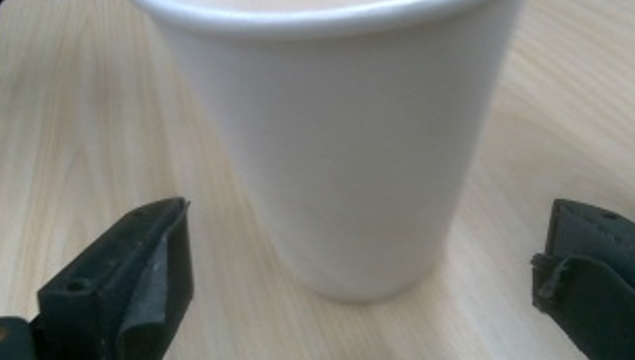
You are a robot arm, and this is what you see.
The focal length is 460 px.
- How far into the scene is the cup @ (341, 118), counting from the camera in millimeters? Leave out the unit.
= 82
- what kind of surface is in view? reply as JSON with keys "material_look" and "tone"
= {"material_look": "wood grain", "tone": "light"}
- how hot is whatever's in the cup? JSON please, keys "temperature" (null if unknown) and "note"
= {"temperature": null, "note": "can't tell temperature from a photo"}
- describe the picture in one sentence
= A plain white cup stands on a light wood-grain surface between the two black fingers of a gripper.
